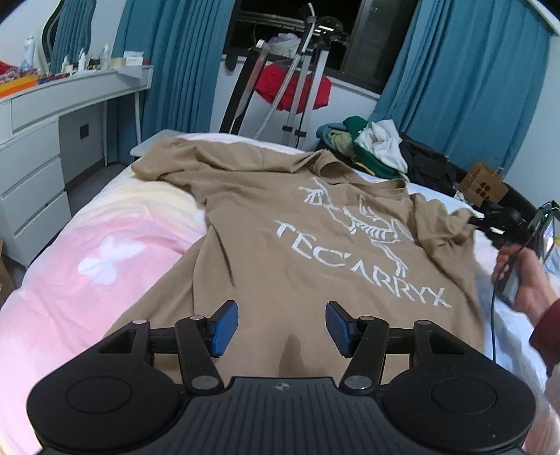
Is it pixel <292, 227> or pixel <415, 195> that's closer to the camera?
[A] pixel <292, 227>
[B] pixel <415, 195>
[A]
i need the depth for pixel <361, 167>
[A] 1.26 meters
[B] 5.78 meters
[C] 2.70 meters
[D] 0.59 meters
[A]
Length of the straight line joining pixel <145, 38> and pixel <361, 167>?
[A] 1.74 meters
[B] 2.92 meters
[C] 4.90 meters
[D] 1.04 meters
[A]
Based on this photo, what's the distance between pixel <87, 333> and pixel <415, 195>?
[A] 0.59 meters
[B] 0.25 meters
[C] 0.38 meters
[A]
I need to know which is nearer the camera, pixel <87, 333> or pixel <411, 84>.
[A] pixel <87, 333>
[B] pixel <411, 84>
[A]
